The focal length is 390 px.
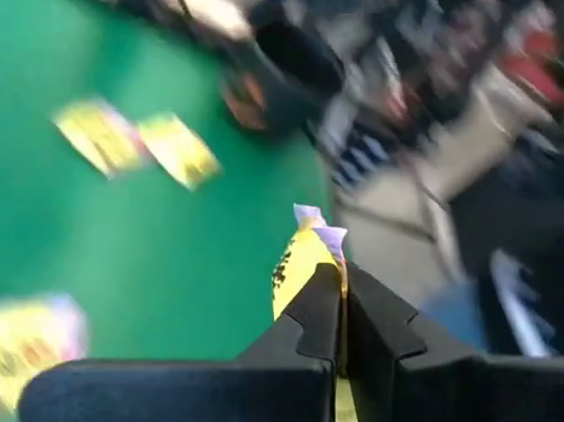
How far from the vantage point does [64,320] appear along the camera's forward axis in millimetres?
354

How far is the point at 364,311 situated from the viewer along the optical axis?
75mm

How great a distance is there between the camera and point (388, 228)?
79.55 inches

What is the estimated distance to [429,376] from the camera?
0.048 meters

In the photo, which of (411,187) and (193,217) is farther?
(411,187)

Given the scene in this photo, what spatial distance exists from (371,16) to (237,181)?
13.27 inches

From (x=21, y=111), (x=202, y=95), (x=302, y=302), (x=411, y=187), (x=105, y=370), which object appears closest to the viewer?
(x=105, y=370)

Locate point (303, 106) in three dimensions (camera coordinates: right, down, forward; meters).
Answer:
(0.029, -0.137, 0.513)

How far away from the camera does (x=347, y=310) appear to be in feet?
0.285

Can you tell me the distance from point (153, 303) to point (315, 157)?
376 millimetres

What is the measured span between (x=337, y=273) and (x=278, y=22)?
0.563 meters

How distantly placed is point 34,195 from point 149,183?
116mm

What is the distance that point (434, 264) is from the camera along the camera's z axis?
2.043 meters

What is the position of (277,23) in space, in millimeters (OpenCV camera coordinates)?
(-6, -276, 578)

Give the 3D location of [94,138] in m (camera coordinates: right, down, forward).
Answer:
(-0.217, -0.085, 0.467)

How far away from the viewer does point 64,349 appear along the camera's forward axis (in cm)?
34.2

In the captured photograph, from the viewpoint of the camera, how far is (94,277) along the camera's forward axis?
15.31 inches

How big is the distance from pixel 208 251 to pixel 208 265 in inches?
0.73

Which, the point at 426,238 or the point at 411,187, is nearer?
the point at 426,238

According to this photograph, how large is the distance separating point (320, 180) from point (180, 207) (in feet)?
0.834

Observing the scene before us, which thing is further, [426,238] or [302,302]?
[426,238]

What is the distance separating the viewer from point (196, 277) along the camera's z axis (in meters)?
0.444

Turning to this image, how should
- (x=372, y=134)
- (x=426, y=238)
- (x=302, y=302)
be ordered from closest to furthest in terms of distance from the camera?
(x=302, y=302), (x=372, y=134), (x=426, y=238)
